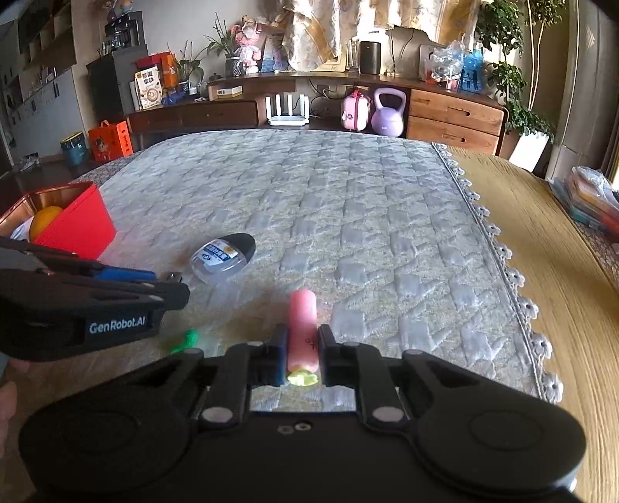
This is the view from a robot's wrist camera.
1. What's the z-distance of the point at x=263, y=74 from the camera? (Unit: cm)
154 centimeters
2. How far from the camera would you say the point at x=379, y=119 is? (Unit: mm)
1382 millimeters
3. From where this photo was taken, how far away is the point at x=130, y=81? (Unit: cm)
165 centimeters
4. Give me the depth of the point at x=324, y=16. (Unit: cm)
124 centimeters
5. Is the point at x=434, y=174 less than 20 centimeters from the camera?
nope
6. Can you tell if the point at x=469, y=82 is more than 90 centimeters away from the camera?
yep
